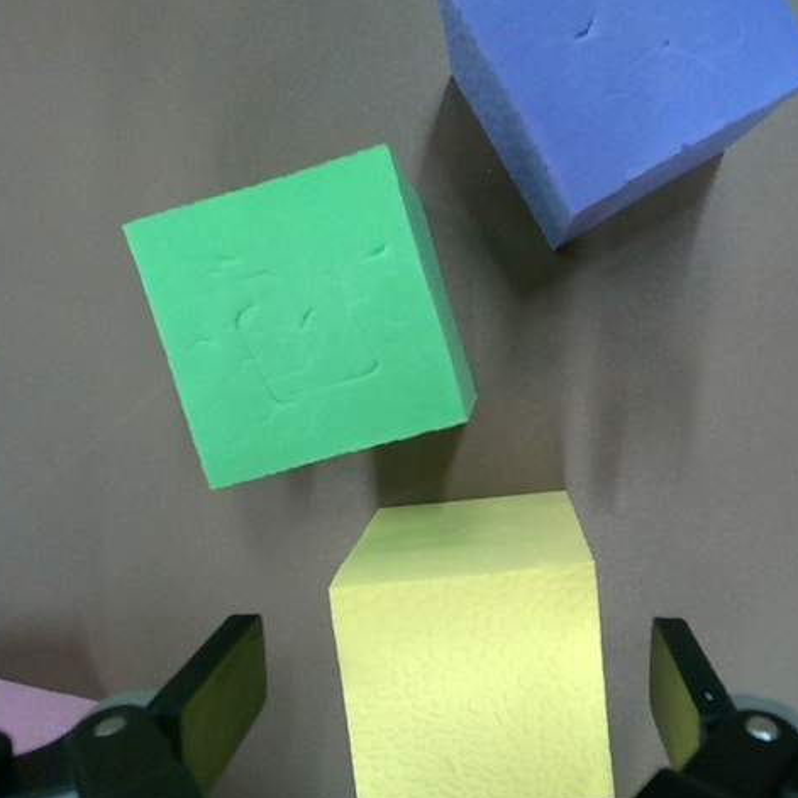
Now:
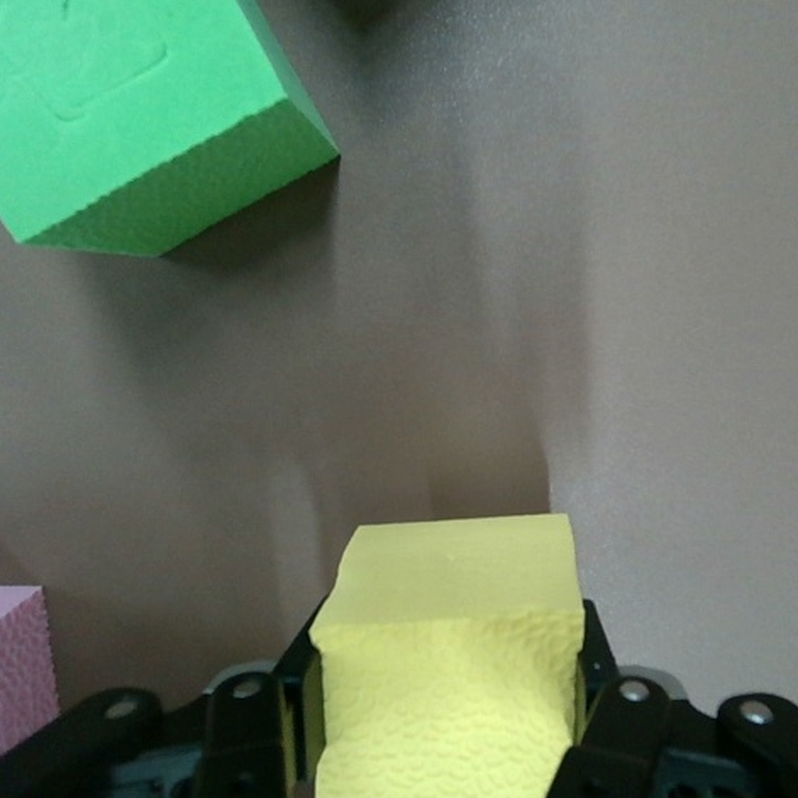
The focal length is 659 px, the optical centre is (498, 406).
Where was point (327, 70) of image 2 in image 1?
[484, 323]
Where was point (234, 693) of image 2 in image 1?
on the gripper
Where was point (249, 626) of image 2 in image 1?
[286, 782]
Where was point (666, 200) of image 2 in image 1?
[757, 494]
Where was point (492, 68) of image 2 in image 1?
[628, 351]
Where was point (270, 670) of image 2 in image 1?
on the gripper
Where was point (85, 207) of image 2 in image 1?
[273, 472]
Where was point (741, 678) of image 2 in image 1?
out of view
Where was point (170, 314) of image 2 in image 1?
[292, 495]
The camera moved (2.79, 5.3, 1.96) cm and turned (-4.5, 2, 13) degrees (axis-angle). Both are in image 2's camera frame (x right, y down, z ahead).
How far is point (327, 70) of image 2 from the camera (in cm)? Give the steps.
In image 1: (484, 323)
Lens distortion: small
Without the rotation = (484, 323) rotated by (4.5, -2, -13) degrees = (436, 278)
Disparity in y = 278 - 70 = 208 px
Pixels from centre = 278 - 406 = -128 px
Depth = (focal length * move down - pixels from centre * move ahead) / disparity = (659 * 5.3 - (-128) * 1.96) / 208 = (3492.7 - (-250.88)) / 208 = 3743.58 / 208 = 18.0 cm
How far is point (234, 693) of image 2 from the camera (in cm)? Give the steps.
In image 1: it moves with the camera, so can't triangulate
Depth: about 10.2 cm
